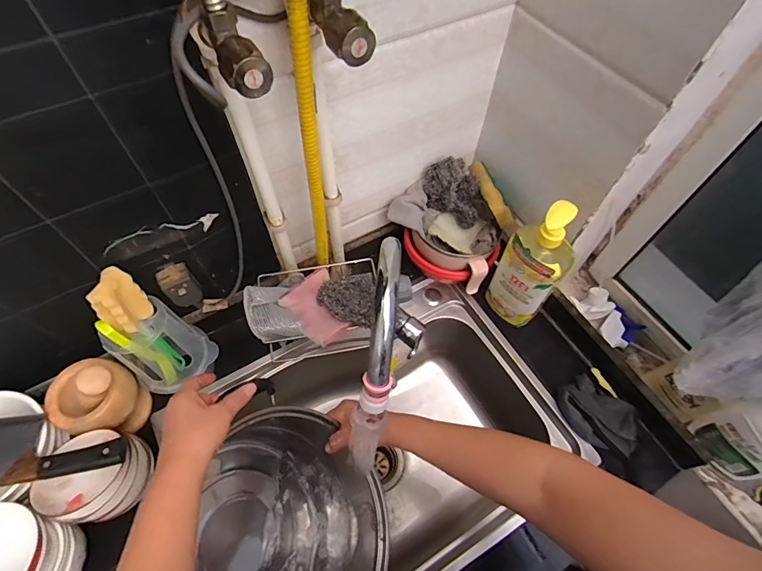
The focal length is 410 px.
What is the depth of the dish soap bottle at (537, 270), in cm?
65.4
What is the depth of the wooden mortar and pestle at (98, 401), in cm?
59.1
